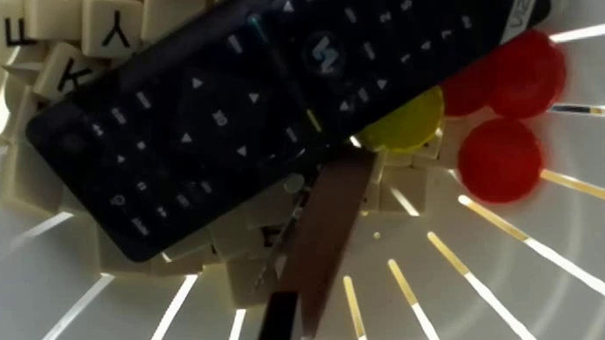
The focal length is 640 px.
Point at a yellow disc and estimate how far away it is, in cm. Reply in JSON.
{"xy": [409, 123], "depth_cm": 22.5}
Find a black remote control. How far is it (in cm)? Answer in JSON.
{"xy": [211, 112], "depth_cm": 19.2}
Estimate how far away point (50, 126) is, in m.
0.185
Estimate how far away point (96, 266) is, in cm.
22.0
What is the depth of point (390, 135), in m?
0.225
